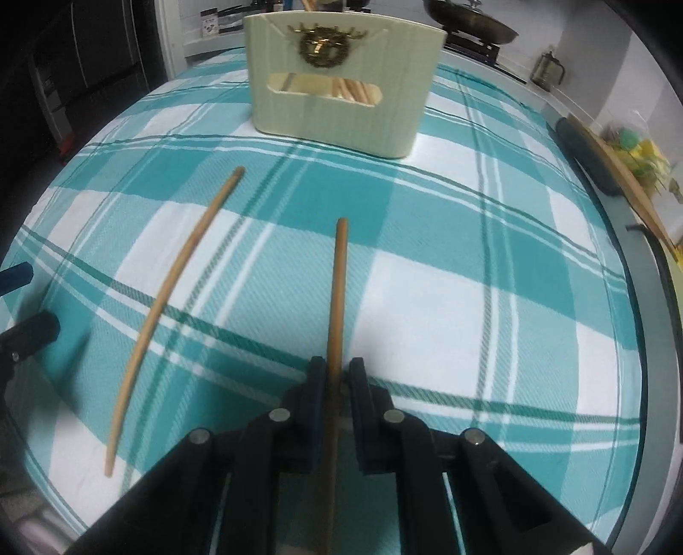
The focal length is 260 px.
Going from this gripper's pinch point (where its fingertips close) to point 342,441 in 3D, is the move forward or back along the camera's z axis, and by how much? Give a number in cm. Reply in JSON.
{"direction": "back", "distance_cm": 1.9}

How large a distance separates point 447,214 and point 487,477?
6.90 inches

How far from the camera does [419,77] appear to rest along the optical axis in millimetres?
132

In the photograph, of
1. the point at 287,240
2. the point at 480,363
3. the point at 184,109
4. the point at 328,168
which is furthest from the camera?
the point at 184,109

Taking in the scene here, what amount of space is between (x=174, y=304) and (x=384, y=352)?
0.398 ft

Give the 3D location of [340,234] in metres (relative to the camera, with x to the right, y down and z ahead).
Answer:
(0.002, -0.038, 0.159)

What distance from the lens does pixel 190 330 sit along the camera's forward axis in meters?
0.13

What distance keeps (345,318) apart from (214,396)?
0.260ft

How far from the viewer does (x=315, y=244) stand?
156mm

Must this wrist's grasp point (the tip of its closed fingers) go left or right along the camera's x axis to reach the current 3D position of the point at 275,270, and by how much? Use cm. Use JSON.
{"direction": "left", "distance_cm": 3.6}

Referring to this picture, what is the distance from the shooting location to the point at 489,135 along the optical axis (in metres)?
0.25

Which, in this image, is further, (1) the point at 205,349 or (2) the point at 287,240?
(2) the point at 287,240

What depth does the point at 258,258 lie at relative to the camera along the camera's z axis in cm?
14.9

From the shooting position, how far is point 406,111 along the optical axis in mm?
159

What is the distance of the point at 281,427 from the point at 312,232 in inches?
4.74

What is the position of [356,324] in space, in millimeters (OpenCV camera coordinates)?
(10, 15, 137)

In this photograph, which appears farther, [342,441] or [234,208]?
[234,208]

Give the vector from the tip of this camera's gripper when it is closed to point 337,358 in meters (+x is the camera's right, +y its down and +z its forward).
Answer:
(-0.001, -0.006, -0.003)

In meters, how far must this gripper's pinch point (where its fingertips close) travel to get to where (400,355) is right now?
0.03

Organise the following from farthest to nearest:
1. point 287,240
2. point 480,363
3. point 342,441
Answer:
point 287,240 → point 480,363 → point 342,441

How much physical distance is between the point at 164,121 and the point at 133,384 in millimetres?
329

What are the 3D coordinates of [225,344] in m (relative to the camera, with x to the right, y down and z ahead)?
(-0.058, 0.025, 0.126)

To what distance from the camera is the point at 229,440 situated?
6.5cm

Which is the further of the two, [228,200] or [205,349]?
[228,200]

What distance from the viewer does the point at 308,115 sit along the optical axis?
0.600 ft

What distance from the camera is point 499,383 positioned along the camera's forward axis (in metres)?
0.12

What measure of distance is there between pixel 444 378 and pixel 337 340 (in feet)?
0.20
